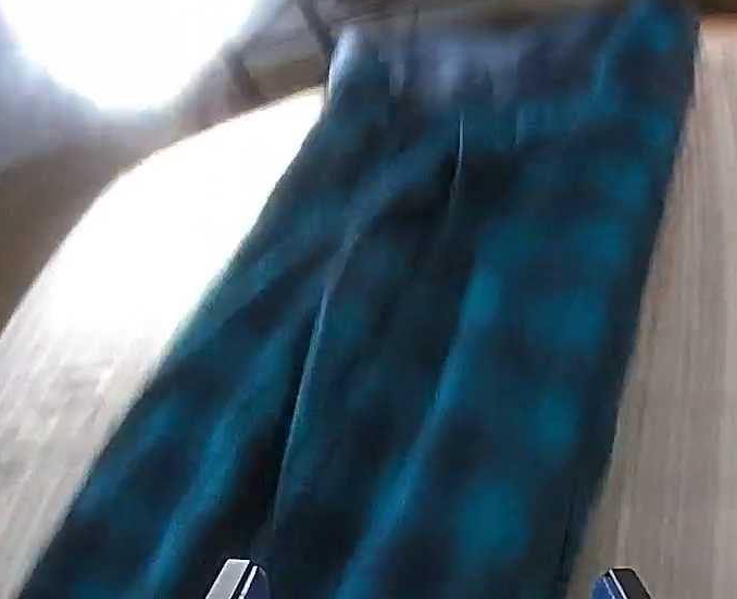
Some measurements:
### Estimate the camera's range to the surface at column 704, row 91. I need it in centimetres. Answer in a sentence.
The surface at column 704, row 91 appears at a camera distance of 42.3 cm.

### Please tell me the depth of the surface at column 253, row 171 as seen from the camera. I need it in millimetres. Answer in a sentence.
The estimated depth of the surface at column 253, row 171 from the camera is 619 mm.

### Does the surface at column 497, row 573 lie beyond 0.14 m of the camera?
yes

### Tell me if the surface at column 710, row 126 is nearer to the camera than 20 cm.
no

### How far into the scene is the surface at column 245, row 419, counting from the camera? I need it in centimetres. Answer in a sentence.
Relative to the camera, the surface at column 245, row 419 sits at a depth of 33.5 cm.

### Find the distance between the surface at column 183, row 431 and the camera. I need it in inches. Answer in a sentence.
The z-distance from the camera to the surface at column 183, row 431 is 13.7 in.

